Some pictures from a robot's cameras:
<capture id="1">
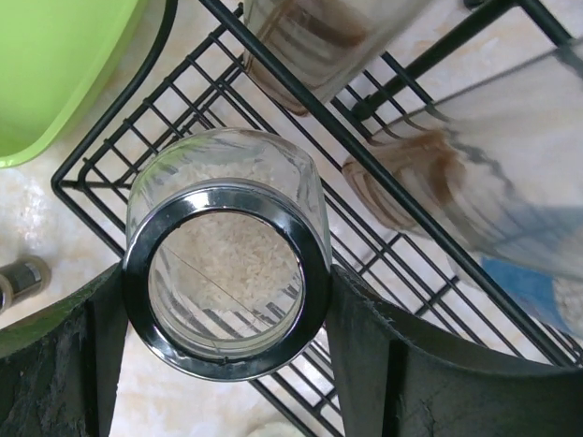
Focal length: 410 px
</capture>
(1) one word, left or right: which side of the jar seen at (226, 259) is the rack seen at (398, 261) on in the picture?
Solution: Right
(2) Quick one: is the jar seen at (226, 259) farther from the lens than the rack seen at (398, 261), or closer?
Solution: Closer
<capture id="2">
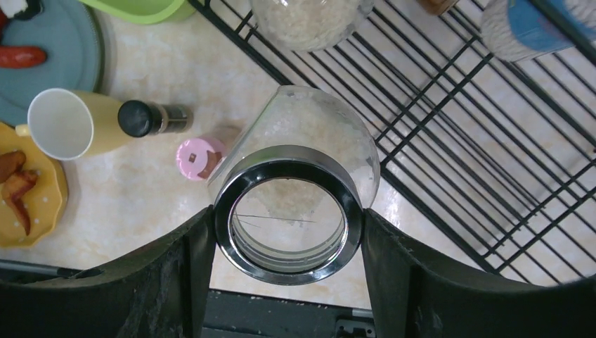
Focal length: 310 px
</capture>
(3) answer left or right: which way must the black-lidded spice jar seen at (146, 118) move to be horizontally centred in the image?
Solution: Right
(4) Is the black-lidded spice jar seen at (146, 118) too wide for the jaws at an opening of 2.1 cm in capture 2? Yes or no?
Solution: Yes
